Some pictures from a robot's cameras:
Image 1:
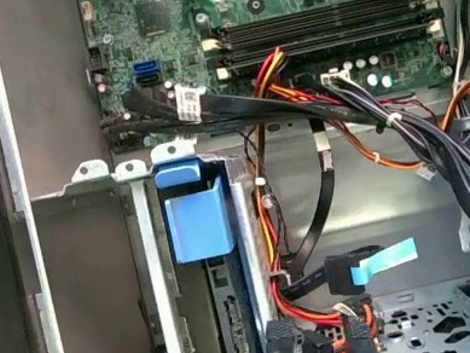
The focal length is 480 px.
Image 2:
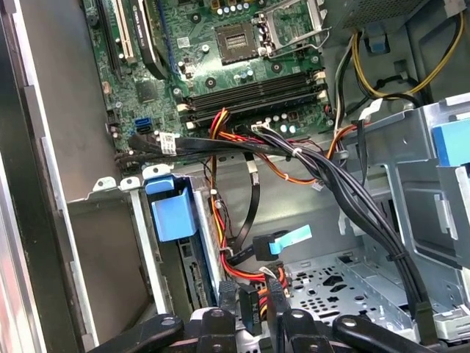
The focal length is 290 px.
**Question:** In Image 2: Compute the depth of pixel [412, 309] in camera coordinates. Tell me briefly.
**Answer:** Roughly 19.4 centimetres.

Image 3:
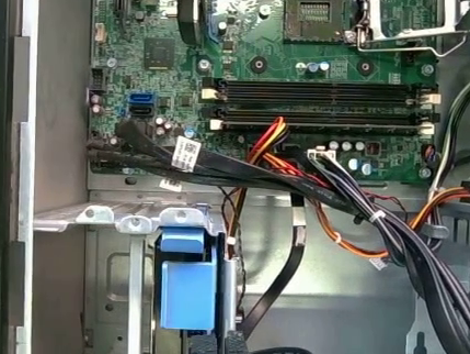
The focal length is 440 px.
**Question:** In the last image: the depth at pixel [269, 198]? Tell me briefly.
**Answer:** 32.7 centimetres.

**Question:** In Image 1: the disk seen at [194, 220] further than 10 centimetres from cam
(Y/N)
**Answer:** Y.

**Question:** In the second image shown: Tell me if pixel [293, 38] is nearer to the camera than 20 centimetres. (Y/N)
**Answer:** N.

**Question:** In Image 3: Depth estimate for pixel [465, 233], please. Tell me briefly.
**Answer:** 27.8 centimetres, roughly.

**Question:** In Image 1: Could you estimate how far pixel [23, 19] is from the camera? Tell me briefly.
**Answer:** 26.3 centimetres.

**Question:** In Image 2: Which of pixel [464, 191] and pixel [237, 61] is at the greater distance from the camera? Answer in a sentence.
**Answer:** That would be pixel [237, 61].

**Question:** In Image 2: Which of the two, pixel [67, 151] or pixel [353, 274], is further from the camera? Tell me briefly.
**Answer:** Pixel [353, 274], by depth.

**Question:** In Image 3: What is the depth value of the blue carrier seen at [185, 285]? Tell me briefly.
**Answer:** 16.9 centimetres, roughly.

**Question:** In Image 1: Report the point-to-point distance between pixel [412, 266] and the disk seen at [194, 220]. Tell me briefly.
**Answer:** Best guess: 20.8 centimetres.

